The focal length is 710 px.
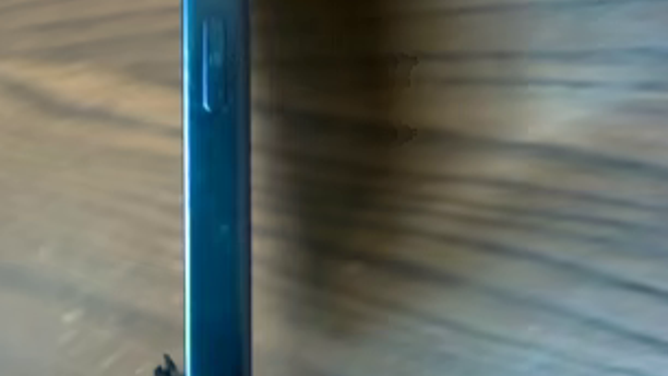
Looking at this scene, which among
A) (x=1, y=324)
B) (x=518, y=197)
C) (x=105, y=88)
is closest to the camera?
(x=518, y=197)

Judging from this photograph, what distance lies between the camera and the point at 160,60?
7.00 inches

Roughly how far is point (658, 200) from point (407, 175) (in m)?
0.047

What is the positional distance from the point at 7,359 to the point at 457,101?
20.3 cm

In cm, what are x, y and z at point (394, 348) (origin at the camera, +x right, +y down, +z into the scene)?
(1.3, 3.7, 16.7)

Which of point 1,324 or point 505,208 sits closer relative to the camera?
point 505,208

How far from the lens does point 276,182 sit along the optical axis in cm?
17.0

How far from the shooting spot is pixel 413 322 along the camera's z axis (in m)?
0.162

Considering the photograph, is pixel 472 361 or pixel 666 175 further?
pixel 472 361

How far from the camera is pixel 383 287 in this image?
0.536ft

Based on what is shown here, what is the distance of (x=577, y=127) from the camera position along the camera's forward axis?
0.134 metres

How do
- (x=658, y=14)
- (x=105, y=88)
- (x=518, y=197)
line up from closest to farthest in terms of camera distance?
(x=658, y=14) → (x=518, y=197) → (x=105, y=88)

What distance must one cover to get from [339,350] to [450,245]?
0.042 m

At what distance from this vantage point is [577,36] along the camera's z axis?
0.129 meters

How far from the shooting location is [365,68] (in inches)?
5.92

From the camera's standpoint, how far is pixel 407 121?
14.9 centimetres

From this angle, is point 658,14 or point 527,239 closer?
point 658,14

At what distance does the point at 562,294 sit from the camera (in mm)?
144

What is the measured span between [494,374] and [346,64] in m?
0.073

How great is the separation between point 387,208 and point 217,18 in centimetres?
7.7

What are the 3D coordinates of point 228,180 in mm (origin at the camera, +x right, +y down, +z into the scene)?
(-14, -1, 89)

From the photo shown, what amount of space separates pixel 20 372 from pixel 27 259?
0.050 m

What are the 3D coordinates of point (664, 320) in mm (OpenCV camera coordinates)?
(59, 24, 136)
